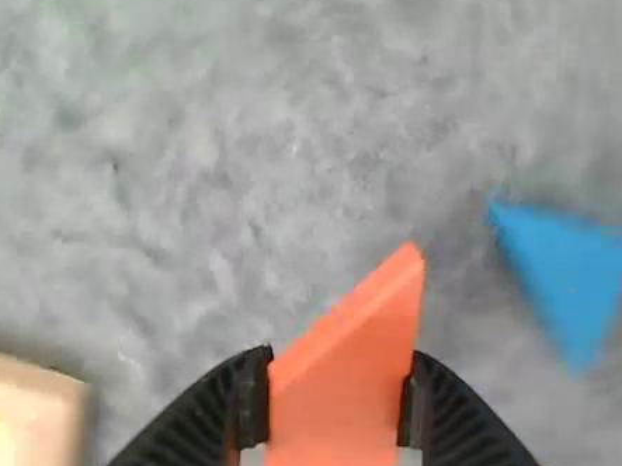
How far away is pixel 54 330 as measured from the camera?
0.516 ft

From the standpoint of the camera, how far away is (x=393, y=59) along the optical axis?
128 millimetres

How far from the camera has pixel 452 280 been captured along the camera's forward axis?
0.477 ft

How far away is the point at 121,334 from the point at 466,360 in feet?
0.277

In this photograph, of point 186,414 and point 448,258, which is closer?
point 186,414

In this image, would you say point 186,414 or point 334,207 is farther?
point 334,207

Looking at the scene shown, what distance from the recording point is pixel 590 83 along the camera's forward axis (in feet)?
0.421

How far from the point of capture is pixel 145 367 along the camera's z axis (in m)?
0.160

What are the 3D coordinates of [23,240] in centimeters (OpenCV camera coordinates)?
(-6.5, 0.2, 14.9)

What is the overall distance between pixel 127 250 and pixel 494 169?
3.31 inches

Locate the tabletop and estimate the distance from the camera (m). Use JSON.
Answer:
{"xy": [186, 117], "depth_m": 0.135}

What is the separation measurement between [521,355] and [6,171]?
125mm

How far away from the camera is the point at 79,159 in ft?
0.461

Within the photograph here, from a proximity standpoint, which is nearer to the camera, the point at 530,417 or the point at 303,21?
the point at 303,21

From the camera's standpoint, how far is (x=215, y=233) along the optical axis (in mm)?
145

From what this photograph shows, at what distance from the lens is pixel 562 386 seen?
15.5 centimetres

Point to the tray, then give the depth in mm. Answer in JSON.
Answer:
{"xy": [38, 397], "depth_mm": 163}

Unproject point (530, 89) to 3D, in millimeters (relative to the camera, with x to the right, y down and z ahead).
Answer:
(45, -29, 129)

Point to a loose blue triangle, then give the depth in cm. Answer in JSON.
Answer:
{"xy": [565, 271], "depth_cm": 14.0}

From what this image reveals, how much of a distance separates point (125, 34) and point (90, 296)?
0.199ft
